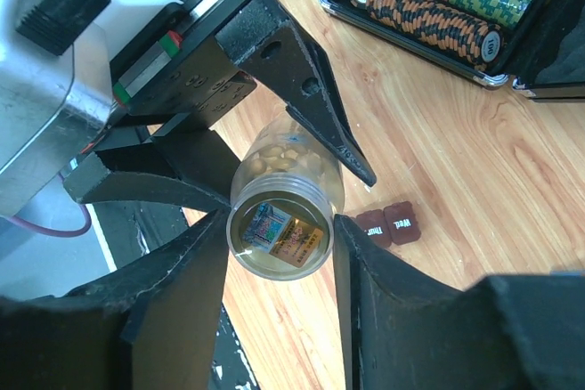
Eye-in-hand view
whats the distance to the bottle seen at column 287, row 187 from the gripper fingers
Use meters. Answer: roughly 0.019 m
